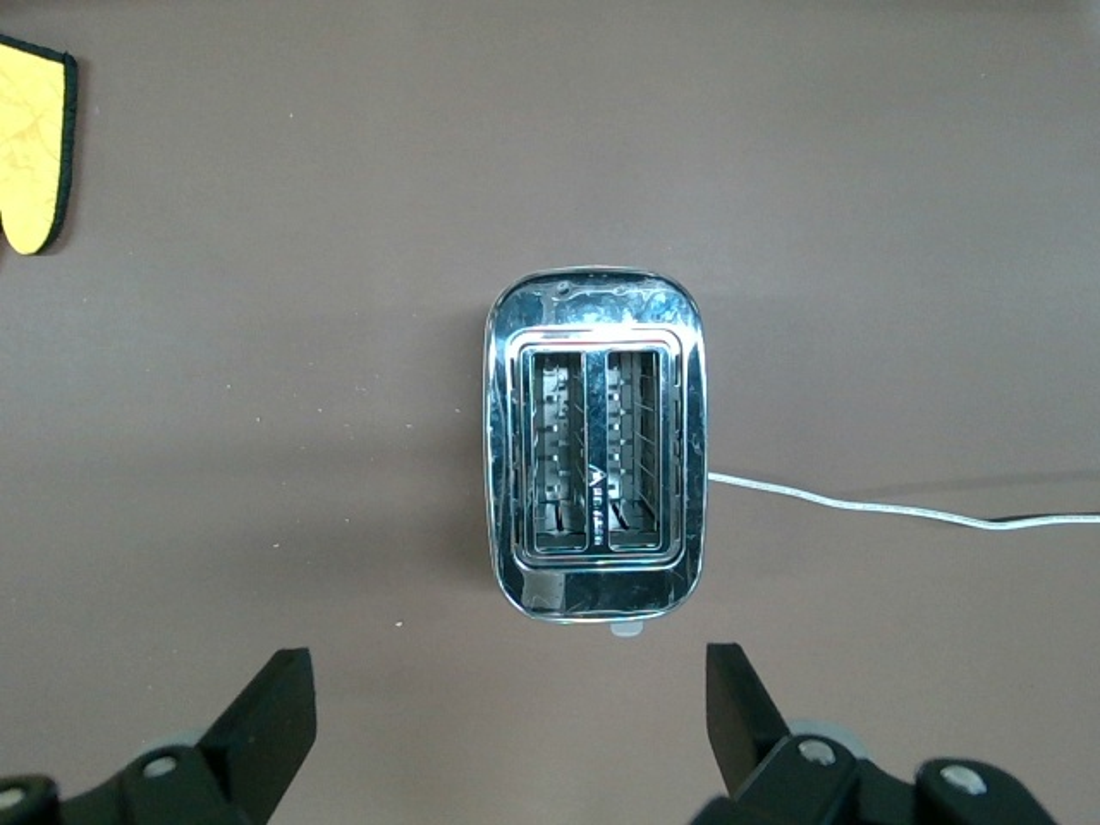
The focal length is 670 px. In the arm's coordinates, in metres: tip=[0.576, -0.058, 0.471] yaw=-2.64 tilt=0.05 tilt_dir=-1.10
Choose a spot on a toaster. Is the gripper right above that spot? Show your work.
Toaster: pixel (593, 464)
Spot straight below the gripper: (533, 472)
Error right in the picture ≈ 0.042 m
Error up in the picture ≈ 0.004 m
Picture right, in the arm's axes = (cos(yaw), sin(yaw)) = (cos(-2.64), sin(-2.64)) = (-0.877, -0.481)
Picture up, in the arm's axes = (-sin(yaw), cos(yaw)) = (0.481, -0.877)
Move = error right × picture right + error up × picture up = 0.042 × (-0.877, -0.481) + 0.004 × (0.481, -0.877) = (-0.035, -0.024) m
Goal = tip + move = (0.576, -0.058) + (-0.035, -0.024) = (0.541, -0.082) m
Length of the move = √((-0.035)² + (-0.024)²) = 0.042 m
Lined up (within 0.02 m)? 0.042 ≥ 0.02, so no
